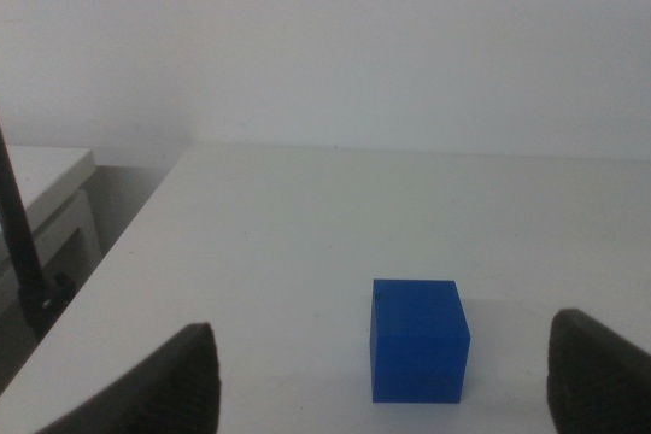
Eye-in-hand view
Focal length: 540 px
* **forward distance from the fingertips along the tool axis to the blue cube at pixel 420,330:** 5.8 inches.
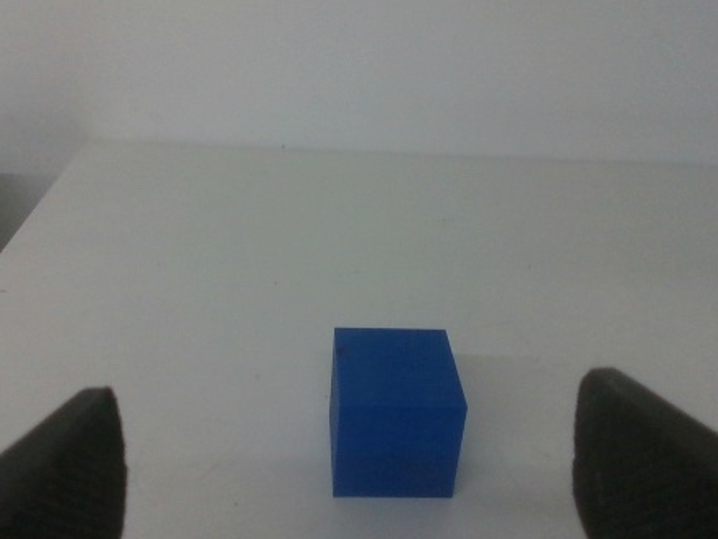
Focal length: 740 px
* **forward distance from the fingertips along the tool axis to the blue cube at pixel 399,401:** 5.7 inches.
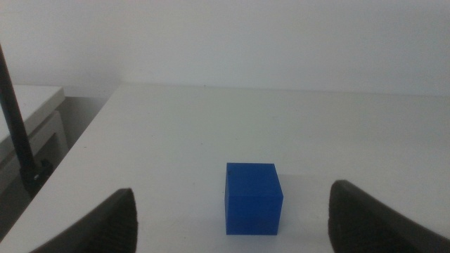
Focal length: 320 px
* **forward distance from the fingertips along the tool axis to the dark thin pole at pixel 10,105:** 11.9 inches.
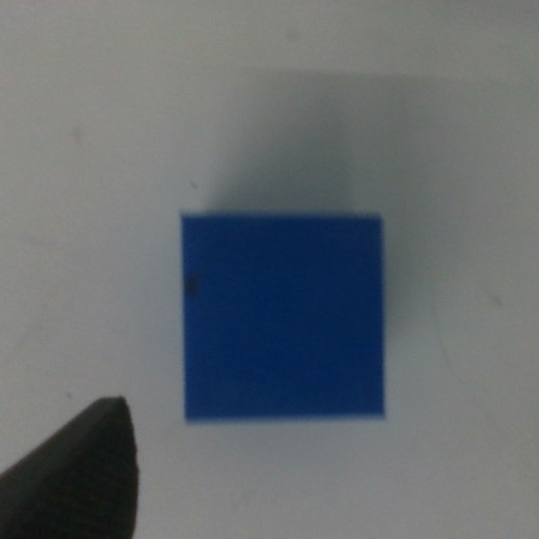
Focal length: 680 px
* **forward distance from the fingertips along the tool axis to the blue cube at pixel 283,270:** 2.1 inches.
